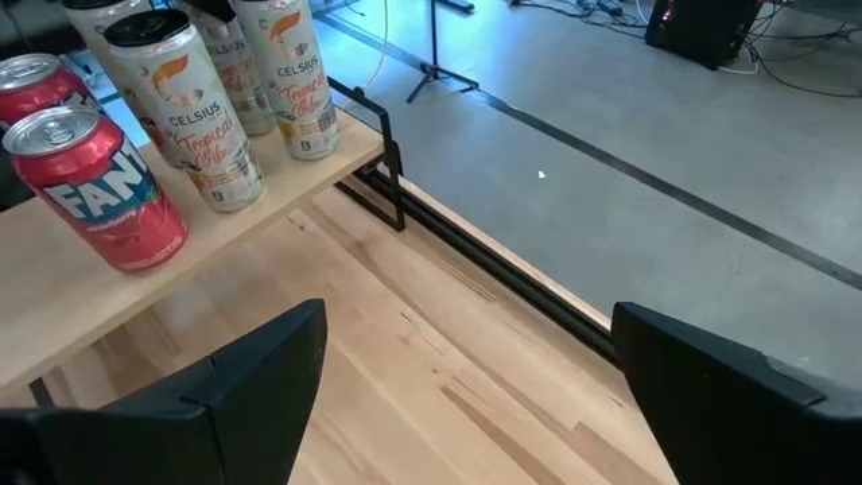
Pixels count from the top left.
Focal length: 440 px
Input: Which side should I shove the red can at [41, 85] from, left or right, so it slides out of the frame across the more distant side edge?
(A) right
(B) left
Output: (B)
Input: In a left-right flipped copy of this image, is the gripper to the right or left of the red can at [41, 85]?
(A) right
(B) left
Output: (B)
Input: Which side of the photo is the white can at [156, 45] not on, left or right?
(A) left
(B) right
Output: (B)
